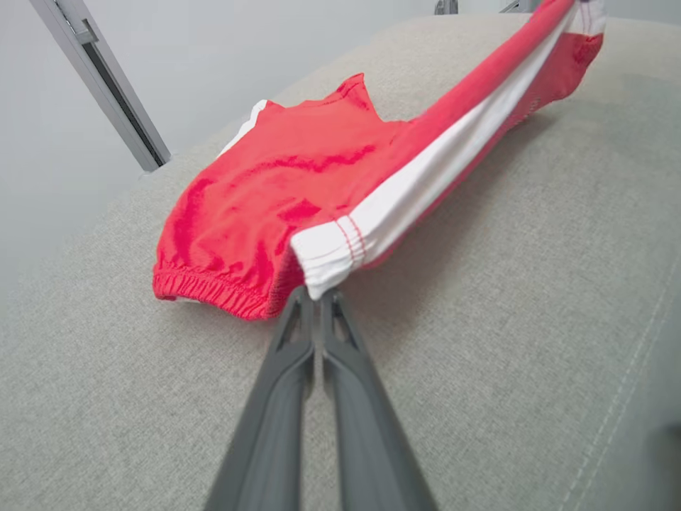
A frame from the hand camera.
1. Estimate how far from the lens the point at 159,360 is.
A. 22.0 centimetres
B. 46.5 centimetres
A
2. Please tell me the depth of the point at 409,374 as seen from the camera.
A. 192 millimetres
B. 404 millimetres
A
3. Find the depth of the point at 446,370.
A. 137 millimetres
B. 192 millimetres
B
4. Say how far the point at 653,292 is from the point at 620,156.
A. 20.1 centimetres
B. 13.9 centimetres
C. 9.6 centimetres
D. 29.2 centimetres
B
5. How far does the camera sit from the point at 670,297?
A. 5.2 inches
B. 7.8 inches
B
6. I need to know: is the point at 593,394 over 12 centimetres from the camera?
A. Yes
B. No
A
